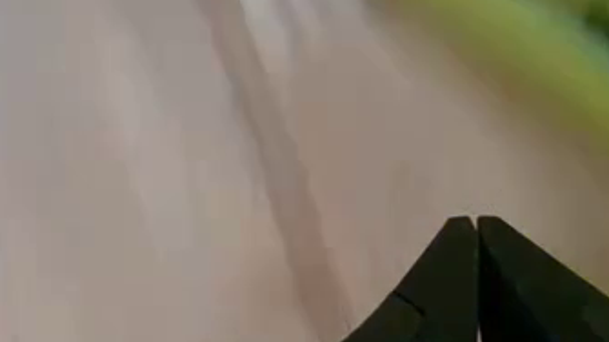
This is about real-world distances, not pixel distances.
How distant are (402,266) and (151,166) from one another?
7.8 centimetres

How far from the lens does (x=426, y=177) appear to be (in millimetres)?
142

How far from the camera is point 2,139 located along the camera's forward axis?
7.91 inches

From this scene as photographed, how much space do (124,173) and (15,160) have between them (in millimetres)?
40

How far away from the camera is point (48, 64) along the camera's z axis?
0.20 metres

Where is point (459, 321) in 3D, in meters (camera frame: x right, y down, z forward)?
(0.017, 0.017, 0.065)

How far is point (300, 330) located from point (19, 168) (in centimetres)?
10.4

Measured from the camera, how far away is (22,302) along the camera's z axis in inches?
7.19

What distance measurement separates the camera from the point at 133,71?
18.6 centimetres

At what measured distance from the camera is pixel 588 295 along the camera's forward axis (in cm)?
6.7

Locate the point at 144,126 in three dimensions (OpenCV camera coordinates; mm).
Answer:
(-44, -13, 180)

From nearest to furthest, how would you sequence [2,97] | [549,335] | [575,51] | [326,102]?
[549,335], [575,51], [326,102], [2,97]

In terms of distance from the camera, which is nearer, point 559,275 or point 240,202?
point 559,275

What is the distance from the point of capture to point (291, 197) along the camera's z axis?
0.15m

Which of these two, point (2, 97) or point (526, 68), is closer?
point (526, 68)

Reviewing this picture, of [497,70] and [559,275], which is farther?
[497,70]

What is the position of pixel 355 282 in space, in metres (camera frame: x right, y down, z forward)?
(0.013, 0.027, 0.143)

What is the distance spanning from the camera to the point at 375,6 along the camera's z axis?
6.27 inches

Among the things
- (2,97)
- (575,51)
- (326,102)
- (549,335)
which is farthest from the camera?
(2,97)

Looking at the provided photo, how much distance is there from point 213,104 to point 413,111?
5.8 centimetres

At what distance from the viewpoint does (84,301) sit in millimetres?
174

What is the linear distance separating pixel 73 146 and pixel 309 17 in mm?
80

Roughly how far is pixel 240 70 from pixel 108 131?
4.4cm
